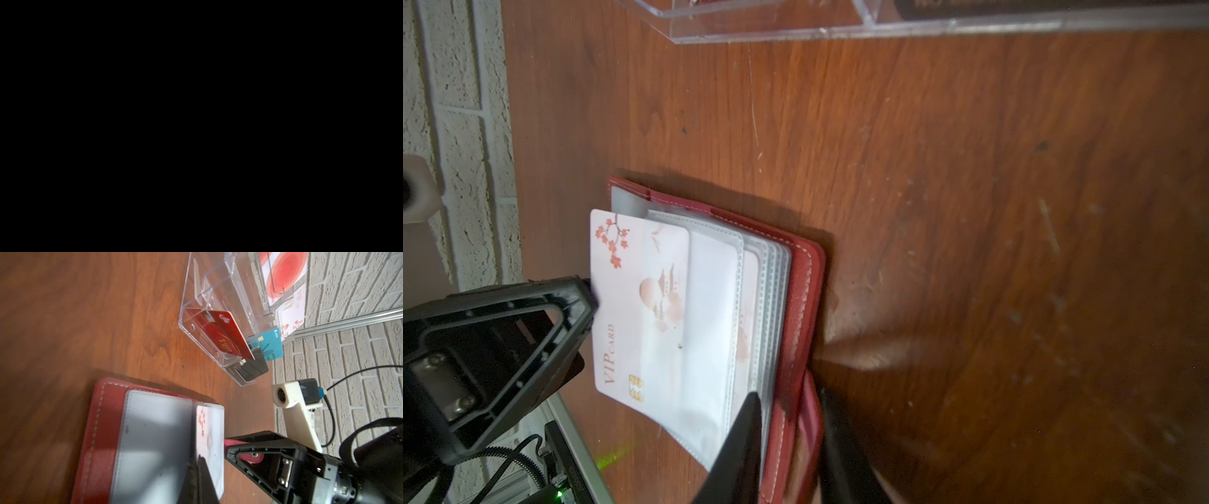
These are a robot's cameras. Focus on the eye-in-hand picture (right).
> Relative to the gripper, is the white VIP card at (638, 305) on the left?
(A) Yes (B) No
A
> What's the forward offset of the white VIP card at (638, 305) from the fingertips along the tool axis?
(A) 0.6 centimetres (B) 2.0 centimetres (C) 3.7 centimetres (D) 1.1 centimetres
C
